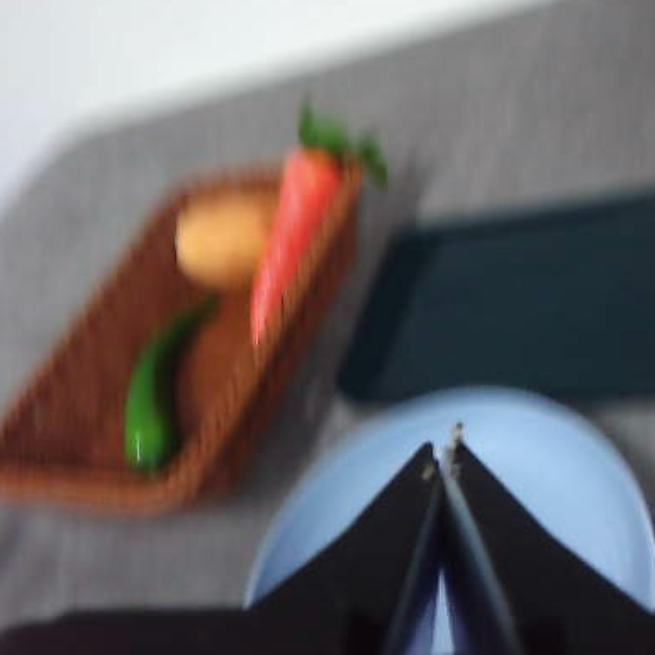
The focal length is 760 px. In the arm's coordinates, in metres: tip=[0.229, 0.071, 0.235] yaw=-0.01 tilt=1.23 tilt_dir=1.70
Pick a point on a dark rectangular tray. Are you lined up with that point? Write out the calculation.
Dark rectangular tray: pixel (599, 292)
Where the gripper would land if lowered straight down: below the picture
Offset right in the picture ~ 0.017 m
Offset up in the picture ~ 0.266 m
Picture right, in the arm's axes = (cos(yaw), sin(yaw)) = (cos(-0.01), sin(-0.01)) = (1.000, -0.010)
Picture up, in the arm's axes = (-sin(yaw), cos(yaw)) = (0.010, 1.000)
Move = offset right * picture right + offset up * picture up = 0.017 * (1.000, -0.010) + 0.266 * (0.010, 1.000) = (0.020, 0.266) m
Goal = tip + move = (0.229, 0.071) + (0.020, 0.266) = (0.249, 0.337) m
Length of the move = sqrt(0.020**2 + 0.266**2) = 0.267 m
Lined up (within 0.02 m)? 0.267 >= 0.02, so no
